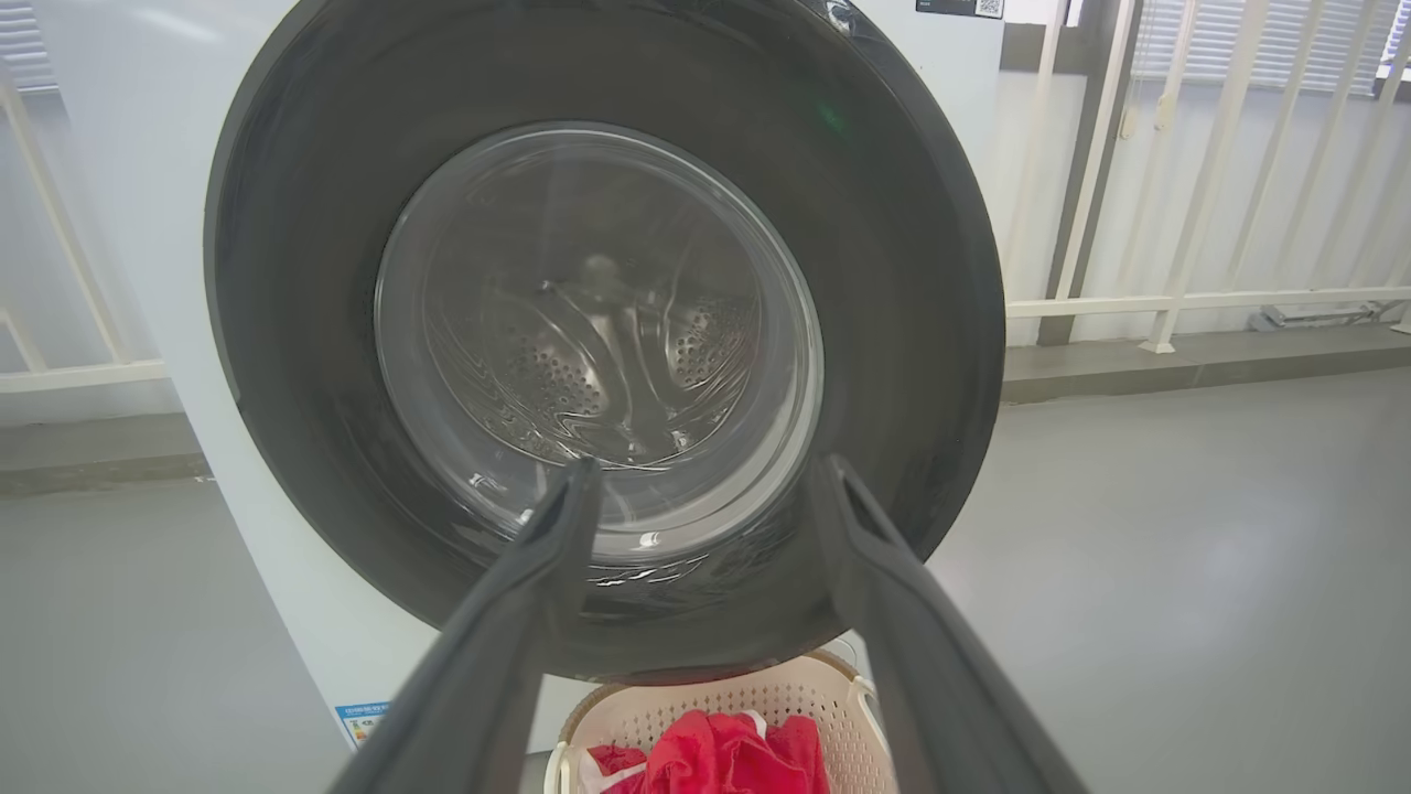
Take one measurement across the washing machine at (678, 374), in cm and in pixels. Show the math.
Actual span ≈ 52.5 cm
Edge pixels: (171, 374), (1000, 374)
Span in pixels = 1000 - 171 = 829 px
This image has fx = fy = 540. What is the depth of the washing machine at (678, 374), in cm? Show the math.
Distance = focal length × actual span / span in pixels = 540 × 52.5 / 829 = 34.2 cm
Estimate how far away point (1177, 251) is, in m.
1.43
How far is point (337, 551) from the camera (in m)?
0.38
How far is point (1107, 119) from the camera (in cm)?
126.5
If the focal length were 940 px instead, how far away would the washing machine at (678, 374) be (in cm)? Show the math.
Distance = focal length × actual span / span in pixels = 940 × 52.5 / 829 = 59.5 cm
